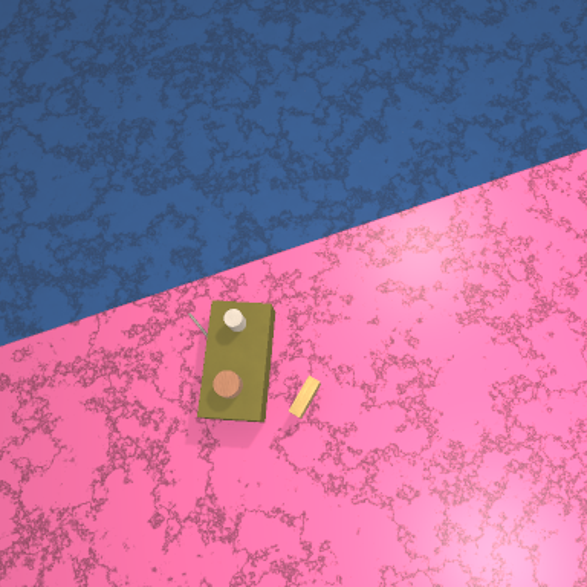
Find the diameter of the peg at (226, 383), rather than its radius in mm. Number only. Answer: 41
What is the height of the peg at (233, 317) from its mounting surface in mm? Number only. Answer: 39
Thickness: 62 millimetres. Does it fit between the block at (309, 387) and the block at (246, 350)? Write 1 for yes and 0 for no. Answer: 0
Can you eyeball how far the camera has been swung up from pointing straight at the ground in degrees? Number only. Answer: 16
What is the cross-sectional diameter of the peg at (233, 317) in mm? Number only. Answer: 29
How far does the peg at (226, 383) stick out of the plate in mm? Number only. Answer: 30
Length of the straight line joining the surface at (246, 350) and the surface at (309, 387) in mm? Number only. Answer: 117
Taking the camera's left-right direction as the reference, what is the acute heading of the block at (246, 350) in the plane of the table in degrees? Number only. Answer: 85
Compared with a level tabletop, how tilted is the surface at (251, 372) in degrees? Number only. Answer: 0
